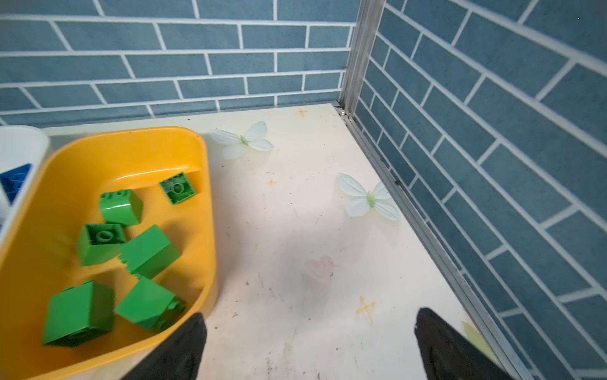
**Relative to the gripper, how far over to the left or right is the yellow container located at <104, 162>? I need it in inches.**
For the yellow container: 10.5 in to the left.

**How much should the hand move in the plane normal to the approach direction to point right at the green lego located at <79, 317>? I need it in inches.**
In the tool frame, pointing the fingers straight at the green lego located at <79, 317> calls for a shift of 7.8 in to the left and 3.2 in down.

